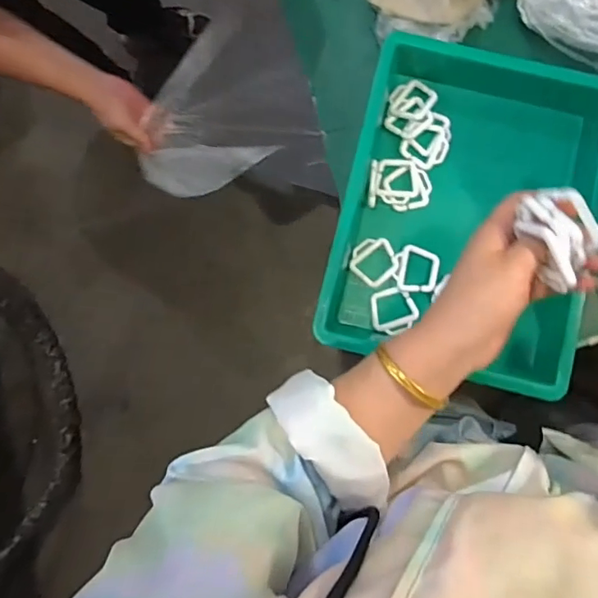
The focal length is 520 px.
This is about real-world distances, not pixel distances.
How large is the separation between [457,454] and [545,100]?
415mm

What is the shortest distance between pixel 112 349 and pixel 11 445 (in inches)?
12.74

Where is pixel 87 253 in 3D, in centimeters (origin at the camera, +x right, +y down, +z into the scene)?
(-56.4, -14.2, 153.6)

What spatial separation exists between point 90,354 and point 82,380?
67mm

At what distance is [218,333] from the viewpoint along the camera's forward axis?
155.3 centimetres

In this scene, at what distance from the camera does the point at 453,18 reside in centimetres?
54.4

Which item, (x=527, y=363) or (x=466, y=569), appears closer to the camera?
(x=466, y=569)

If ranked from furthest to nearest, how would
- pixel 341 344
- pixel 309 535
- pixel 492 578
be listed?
pixel 341 344 > pixel 309 535 > pixel 492 578

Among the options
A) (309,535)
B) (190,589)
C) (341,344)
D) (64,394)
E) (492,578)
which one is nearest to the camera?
(492,578)

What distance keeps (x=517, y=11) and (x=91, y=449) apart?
1.45 meters

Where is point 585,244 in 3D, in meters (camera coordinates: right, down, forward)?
(0.189, -0.036, 0.316)

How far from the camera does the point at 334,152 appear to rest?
0.63 metres

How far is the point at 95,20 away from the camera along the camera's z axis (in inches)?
52.94

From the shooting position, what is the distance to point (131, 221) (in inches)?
58.83

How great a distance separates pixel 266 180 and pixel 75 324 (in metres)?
0.64

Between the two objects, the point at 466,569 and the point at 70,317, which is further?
the point at 70,317

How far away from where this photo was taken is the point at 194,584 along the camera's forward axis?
9.32 inches

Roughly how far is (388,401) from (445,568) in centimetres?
13.8

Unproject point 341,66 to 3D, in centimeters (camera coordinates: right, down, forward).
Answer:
(5.4, -29.5, 62.2)

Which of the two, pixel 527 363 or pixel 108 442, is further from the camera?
pixel 108 442

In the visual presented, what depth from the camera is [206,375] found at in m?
1.55

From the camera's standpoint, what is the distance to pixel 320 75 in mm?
630

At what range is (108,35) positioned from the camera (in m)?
1.41
